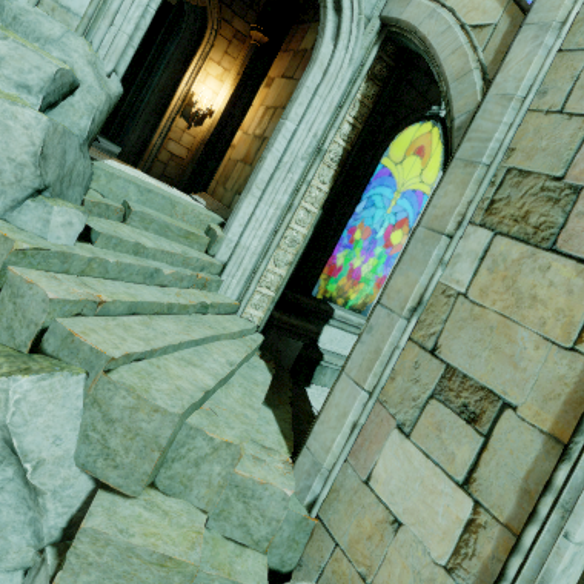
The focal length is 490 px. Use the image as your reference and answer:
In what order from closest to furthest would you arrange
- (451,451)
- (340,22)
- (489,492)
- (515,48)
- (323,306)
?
(489,492) → (451,451) → (515,48) → (340,22) → (323,306)

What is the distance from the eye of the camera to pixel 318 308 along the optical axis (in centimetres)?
916

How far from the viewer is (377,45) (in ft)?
24.2

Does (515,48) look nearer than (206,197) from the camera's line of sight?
Yes

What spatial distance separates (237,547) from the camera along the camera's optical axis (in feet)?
17.0

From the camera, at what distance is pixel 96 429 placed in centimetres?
473

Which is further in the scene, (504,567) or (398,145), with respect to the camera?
(398,145)

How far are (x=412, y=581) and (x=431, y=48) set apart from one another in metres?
6.05

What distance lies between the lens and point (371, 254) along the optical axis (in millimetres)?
12440

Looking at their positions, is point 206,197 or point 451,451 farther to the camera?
point 206,197

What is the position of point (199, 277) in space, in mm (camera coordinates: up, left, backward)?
(263, 1352, -7467)

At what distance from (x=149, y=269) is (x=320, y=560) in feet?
12.6

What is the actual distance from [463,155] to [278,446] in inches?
154

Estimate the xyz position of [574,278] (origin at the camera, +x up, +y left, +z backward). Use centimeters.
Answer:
(12, -232, -386)

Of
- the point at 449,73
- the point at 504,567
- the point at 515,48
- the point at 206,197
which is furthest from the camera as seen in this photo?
the point at 206,197

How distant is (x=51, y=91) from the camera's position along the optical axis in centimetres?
535

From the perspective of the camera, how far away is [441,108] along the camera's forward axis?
909 centimetres

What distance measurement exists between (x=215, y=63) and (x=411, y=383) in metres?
10.3

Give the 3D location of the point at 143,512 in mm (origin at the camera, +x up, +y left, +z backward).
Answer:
(-1907, 1284, -4755)

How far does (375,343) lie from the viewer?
209 inches

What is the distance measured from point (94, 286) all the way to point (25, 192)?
1200mm

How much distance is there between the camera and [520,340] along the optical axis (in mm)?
4103

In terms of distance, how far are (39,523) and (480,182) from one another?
5210 millimetres
